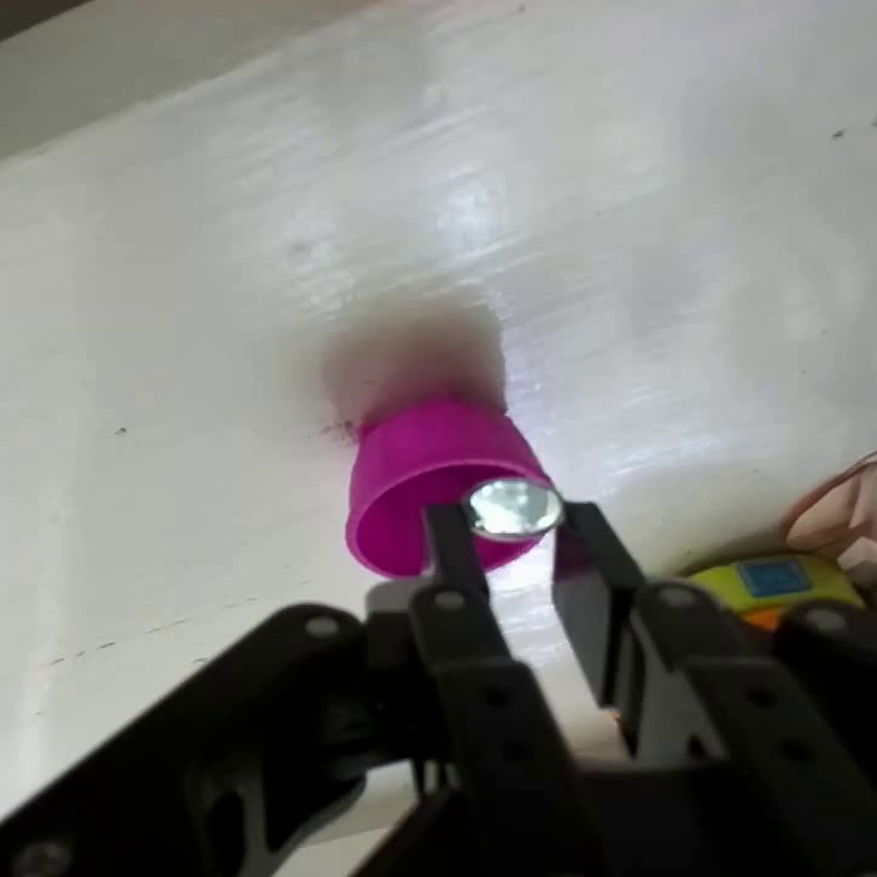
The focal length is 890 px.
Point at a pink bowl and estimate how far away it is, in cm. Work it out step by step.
Pixel: (450, 446)
Edge pixels: (345, 534), (508, 419)
Span in pixels = sqrt((508 - 345)**2 + (534 - 419)**2) = 199 px
Real span ~ 5.4 cm
Depth = focal length * real span / span in pixels = 890 * 5.4 / 199 = 24.2 cm
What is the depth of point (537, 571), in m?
0.337
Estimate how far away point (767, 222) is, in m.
0.224
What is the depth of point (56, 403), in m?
0.237
